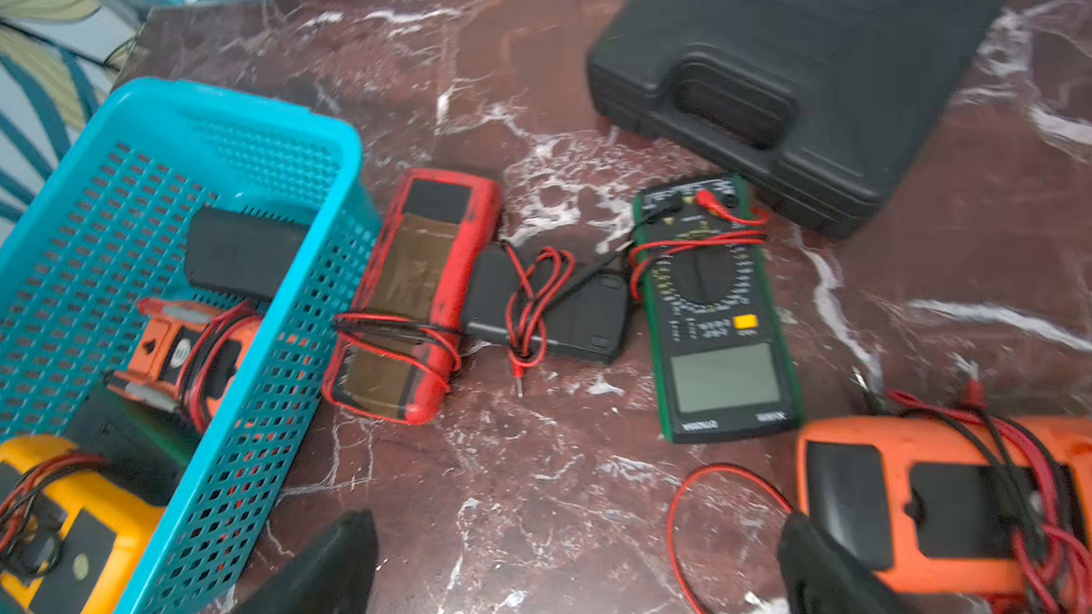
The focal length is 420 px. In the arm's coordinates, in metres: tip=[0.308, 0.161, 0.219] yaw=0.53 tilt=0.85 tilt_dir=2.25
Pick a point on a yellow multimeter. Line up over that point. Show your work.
Yellow multimeter: at (105, 526)
Spot straight below the gripper: (622, 493)
Gap right in the picture ≈ -0.300 m
Gap up in the picture ≈ -0.019 m
Picture right, in the arm's axes = (cos(yaw), sin(yaw)) = (cos(0.53), sin(0.53)) = (0.863, 0.506)
Picture up, in the arm's axes = (-sin(yaw), cos(yaw)) = (-0.506, 0.863)
Move = gap right · picture right + gap up · picture up = -0.300 · (0.863, 0.506) + (-0.019) · (-0.506, 0.863) = (-0.249, -0.168) m
Goal = tip + move = (0.308, 0.161) + (-0.249, -0.168) = (0.059, -0.007) m
Length of the move = √((-0.249)² + (-0.168)²) = 0.300 m
Lined up already (within 0.02 m)? 0.300 ≥ 0.02, so no
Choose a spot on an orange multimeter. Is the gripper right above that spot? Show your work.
Orange multimeter: at (897, 485)
Spot straight below the gripper: (622, 493)
Gap right in the picture ≈ 0.141 m
Gap up in the picture ≈ 0.008 m
Picture right, in the arm's axes = (cos(yaw), sin(yaw)) = (cos(0.53), sin(0.53)) = (0.863, 0.506)
Picture up, in the arm's axes = (-sin(yaw), cos(yaw)) = (-0.506, 0.863)
Move = gap right · picture right + gap up · picture up = 0.141 · (0.863, 0.506) + 0.008 · (-0.506, 0.863) = (0.118, 0.078) m
Goal = tip + move = (0.308, 0.161) + (0.118, 0.078) = (0.426, 0.239) m
Length of the move = √(0.118² + 0.078²) = 0.141 m
Lined up (within 0.02 m)? 0.141 ≥ 0.02, so no
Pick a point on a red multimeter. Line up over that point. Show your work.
Red multimeter: at (396, 358)
Spot straight below the gripper: (622, 493)
Gap right in the picture ≈ -0.152 m
Gap up in the picture ≈ 0.080 m
Picture right, in the arm's axes = (cos(yaw), sin(yaw)) = (cos(0.53), sin(0.53)) = (0.863, 0.506)
Picture up, in the arm's axes = (-sin(yaw), cos(yaw)) = (-0.506, 0.863)
Move = gap right · picture right + gap up · picture up = -0.152 · (0.863, 0.506) + 0.080 · (-0.506, 0.863) = (-0.172, -0.008) m
Goal = tip + move = (0.308, 0.161) + (-0.172, -0.008) = (0.136, 0.153) m
Length of the move = √((-0.172)² + (-0.008)²) = 0.172 m
Lined up already (within 0.02 m)? 0.172 ≥ 0.02, so no
